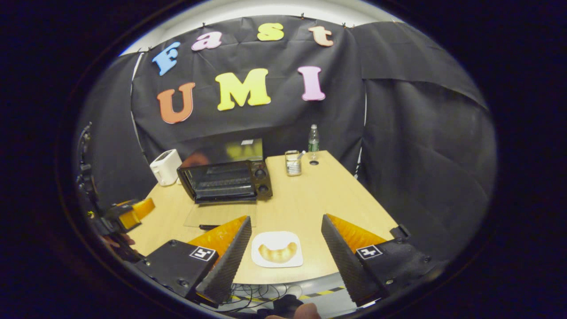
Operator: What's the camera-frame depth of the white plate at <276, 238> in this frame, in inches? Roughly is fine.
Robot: 14 inches.
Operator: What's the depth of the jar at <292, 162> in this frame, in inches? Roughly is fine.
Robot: 28 inches.
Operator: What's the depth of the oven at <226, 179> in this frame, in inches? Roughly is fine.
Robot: 22 inches.
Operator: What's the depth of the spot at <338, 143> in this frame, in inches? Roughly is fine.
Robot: 43 inches.
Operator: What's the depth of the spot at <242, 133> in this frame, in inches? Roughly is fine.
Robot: 37 inches.
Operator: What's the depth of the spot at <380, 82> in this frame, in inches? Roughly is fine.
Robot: 27 inches.
